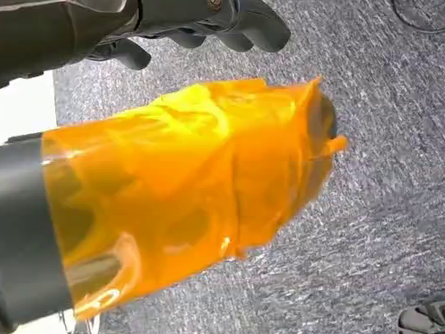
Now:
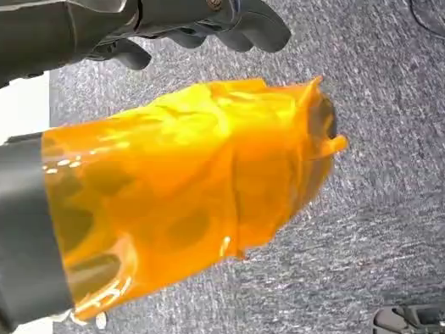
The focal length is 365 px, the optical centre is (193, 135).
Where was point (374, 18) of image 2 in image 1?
[360, 21]
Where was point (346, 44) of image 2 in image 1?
[336, 49]
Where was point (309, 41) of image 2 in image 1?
[301, 50]
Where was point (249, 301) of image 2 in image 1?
[271, 316]
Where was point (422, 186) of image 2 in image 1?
[429, 179]
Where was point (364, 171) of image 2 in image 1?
[370, 171]
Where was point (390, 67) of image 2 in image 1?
[382, 66]
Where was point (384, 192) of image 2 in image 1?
[392, 189]
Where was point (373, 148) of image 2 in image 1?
[376, 147]
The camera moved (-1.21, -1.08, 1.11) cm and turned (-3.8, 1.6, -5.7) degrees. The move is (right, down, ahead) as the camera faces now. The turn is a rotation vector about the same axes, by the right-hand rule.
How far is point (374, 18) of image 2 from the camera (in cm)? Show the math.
Match in image 1: (360, 21)
Lens distortion: small
Corrected for the turn = (360, 21) rotated by (3.8, -1.6, 5.7) degrees = (363, 13)
Disparity in x = 363 − 374 = -11 px
Pixels from centre = 363 − 193 = 170 px
Depth = (focal length × move right − pixels from centre × move ahead) / disparity = (365 × (-1.21) − 170 × 1.11) / (-11) = (-441.65 − 188.7) / (-11) = -630.35 / (-11) = 57.3 cm
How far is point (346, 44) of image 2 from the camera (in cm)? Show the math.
Match in image 1: (336, 49)
Lens distortion: small
Corrected for the turn = (336, 49) rotated by (3.8, -1.6, 5.7) degrees = (336, 38)
Disparity in x = 336 − 346 = -10 px
Pixels from centre = 336 − 193 = 143 px
Depth = (focal length × move right − pixels from centre × move ahead) / disparity = (365 × (-1.21) − 143 × 1.11) / (-10) = (-441.65 − 158.73) / (-10) = -600.38 / (-10) = 60.0 cm
